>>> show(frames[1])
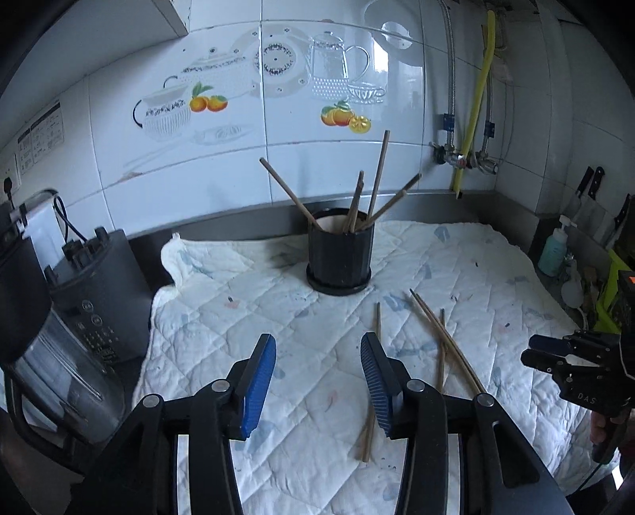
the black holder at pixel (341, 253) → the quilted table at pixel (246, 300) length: 169 mm
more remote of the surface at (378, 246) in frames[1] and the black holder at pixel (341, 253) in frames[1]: The surface at (378, 246) in frames[1]
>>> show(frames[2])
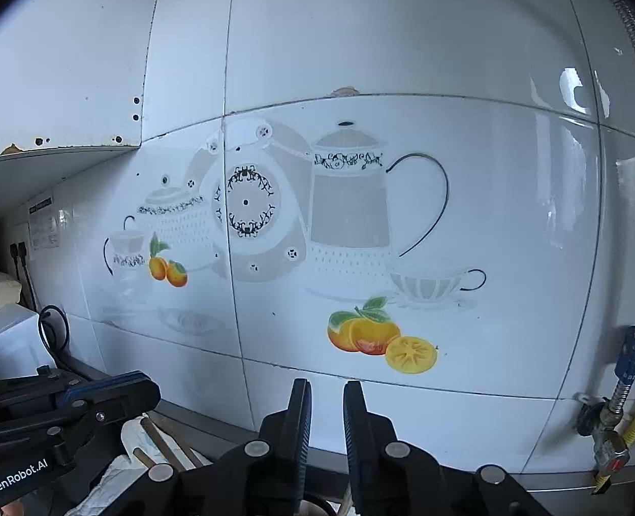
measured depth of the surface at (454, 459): 259 mm
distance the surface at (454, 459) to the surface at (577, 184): 294 mm
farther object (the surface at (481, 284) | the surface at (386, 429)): The surface at (481, 284)
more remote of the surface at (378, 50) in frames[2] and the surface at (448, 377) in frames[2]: The surface at (448, 377) in frames[2]
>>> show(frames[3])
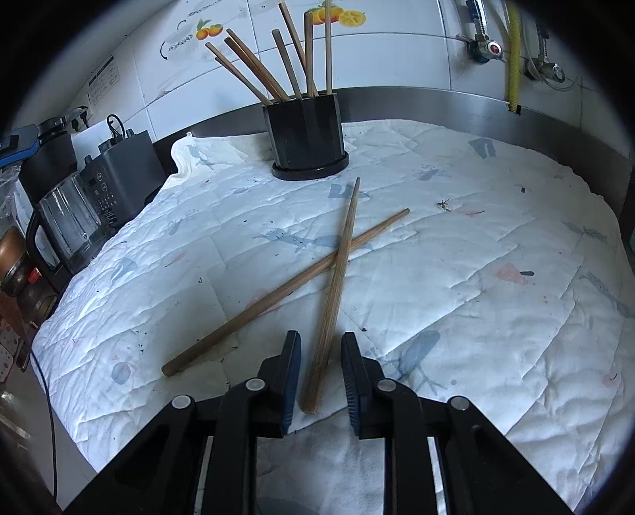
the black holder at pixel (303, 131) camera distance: 266 mm
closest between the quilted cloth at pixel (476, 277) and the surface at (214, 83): The quilted cloth at pixel (476, 277)
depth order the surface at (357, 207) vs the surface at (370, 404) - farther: The surface at (357, 207)
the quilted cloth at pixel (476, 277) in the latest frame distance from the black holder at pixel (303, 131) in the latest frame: 253 mm
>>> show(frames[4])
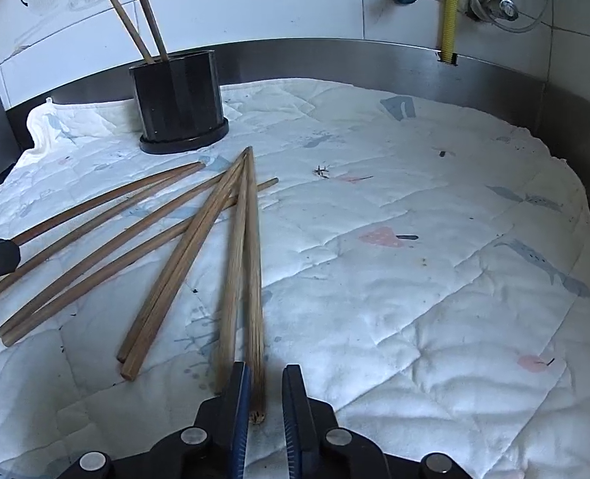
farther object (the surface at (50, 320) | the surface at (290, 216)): The surface at (290, 216)
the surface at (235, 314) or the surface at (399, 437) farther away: The surface at (235, 314)
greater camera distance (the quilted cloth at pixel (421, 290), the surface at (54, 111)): The surface at (54, 111)
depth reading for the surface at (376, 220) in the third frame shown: 210 mm
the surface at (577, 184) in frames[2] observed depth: 179 mm
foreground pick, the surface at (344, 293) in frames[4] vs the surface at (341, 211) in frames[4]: The surface at (344, 293) in frames[4]
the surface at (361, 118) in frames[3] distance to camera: 346 mm
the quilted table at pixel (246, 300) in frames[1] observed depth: 386 mm
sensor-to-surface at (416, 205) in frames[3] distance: 222 mm
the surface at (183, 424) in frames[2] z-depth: 352 mm
